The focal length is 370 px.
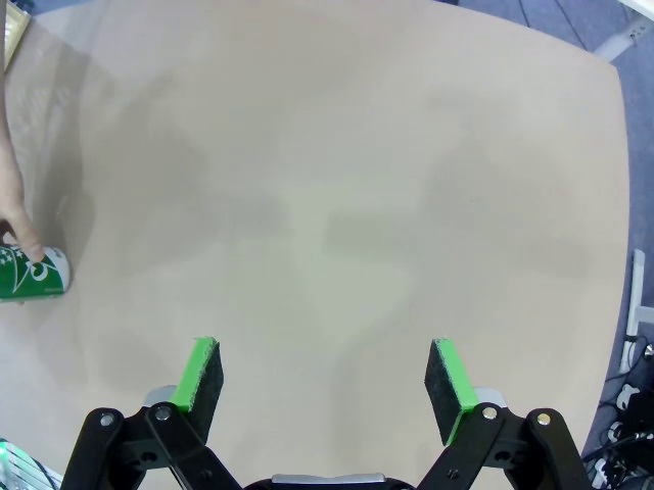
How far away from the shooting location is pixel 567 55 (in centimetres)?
30.1

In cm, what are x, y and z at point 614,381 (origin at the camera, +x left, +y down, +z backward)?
(-119.2, 53.7, -114.4)

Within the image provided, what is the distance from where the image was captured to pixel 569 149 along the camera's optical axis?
0.977 feet

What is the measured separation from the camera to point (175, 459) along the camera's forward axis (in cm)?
7.1

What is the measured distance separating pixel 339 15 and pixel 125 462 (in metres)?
0.38

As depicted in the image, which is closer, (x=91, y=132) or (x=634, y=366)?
(x=91, y=132)

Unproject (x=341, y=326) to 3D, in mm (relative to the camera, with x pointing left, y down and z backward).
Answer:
(-11, 60, -300)

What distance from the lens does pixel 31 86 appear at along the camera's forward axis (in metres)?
0.33

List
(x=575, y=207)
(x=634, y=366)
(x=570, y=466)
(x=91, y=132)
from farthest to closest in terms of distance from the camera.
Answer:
1. (x=634, y=366)
2. (x=91, y=132)
3. (x=575, y=207)
4. (x=570, y=466)

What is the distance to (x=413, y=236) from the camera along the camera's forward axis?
0.987ft

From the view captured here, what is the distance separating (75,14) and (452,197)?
51.4 cm

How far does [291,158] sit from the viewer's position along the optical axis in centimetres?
30.7

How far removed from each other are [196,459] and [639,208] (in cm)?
166.4

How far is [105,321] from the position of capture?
1.013 feet

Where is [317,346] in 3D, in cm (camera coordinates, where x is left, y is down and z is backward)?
(1.0, 7.8, -30.0)

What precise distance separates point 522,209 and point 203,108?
0.30 m

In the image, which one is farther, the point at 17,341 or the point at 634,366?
the point at 634,366

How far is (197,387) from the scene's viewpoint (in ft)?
0.33

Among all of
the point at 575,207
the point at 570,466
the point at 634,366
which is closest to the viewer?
the point at 570,466

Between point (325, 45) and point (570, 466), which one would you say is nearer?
point (570, 466)

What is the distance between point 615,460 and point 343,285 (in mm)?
1665

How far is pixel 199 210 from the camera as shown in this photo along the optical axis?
30.9cm

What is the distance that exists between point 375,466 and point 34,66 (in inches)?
24.21
